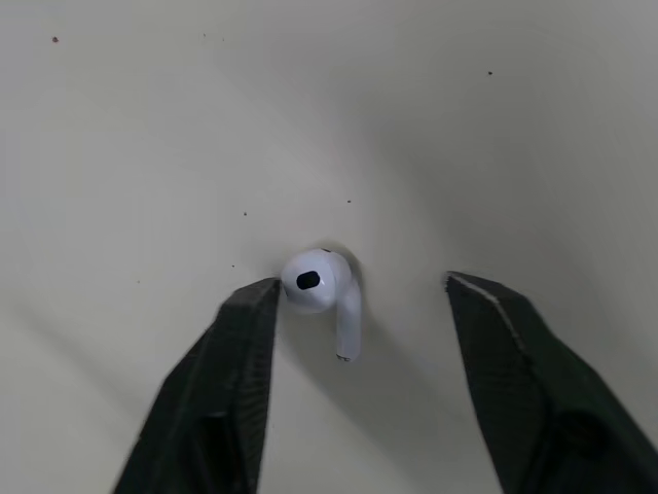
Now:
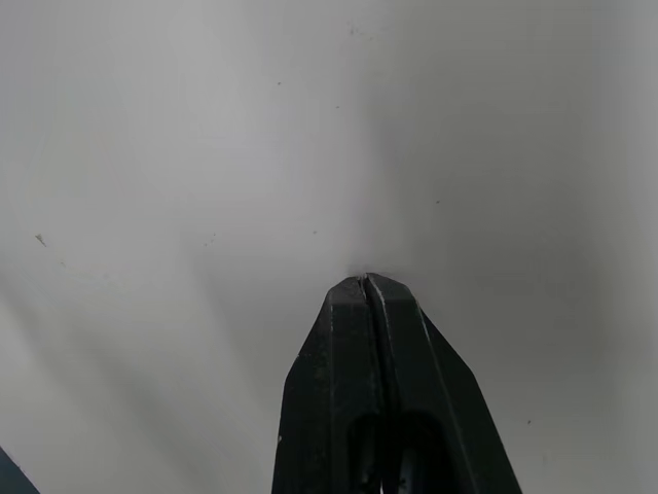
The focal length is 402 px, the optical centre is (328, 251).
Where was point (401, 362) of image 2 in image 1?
on the gripper
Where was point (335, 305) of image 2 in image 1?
on the gripper
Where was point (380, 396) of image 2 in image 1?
on the gripper
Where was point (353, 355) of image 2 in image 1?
on the gripper
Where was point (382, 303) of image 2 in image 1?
on the gripper
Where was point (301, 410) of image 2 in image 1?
on the gripper
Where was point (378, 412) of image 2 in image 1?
on the gripper
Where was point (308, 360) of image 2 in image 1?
on the gripper
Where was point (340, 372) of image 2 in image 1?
on the gripper
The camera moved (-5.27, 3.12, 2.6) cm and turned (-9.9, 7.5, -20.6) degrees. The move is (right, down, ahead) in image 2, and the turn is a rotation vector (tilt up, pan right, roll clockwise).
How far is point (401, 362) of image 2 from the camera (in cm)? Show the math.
In image 1: it moves with the camera, so can't triangulate
Depth by eye ≈ 6.5 cm
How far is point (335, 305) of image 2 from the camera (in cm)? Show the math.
In image 1: it moves with the camera, so can't triangulate
Depth by eye ≈ 7.8 cm
